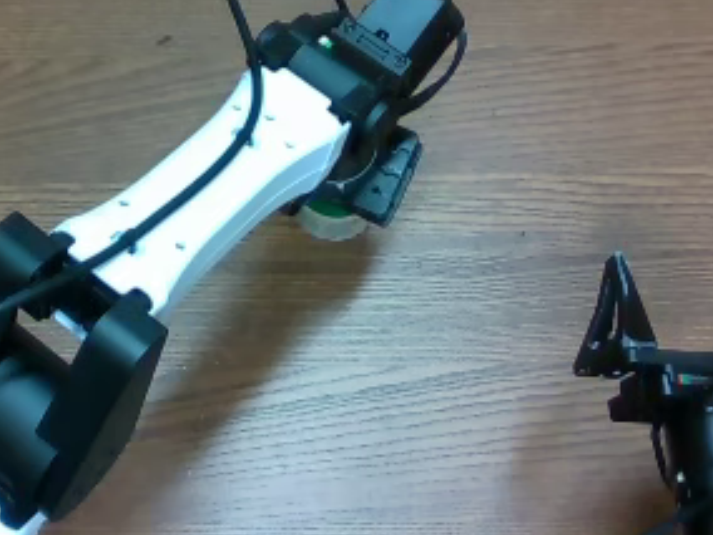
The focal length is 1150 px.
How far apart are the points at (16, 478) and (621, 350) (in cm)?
37.6
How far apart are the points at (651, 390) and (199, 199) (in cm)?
32.5
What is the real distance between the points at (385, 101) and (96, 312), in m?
0.213
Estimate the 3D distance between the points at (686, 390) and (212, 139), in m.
0.334
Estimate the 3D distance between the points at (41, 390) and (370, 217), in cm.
35.4
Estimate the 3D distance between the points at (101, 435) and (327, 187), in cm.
33.6
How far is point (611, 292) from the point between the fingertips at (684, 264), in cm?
5.5
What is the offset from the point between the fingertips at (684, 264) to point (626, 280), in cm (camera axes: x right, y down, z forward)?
-4.9, 0.8, -2.8
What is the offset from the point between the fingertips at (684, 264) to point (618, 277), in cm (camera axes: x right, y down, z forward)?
-5.2, 0.7, -2.5
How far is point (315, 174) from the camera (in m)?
0.614
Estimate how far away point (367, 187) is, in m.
0.793
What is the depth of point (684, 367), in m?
0.681
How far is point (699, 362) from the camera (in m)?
0.684
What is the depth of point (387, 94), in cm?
63.6
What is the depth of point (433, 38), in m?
0.701
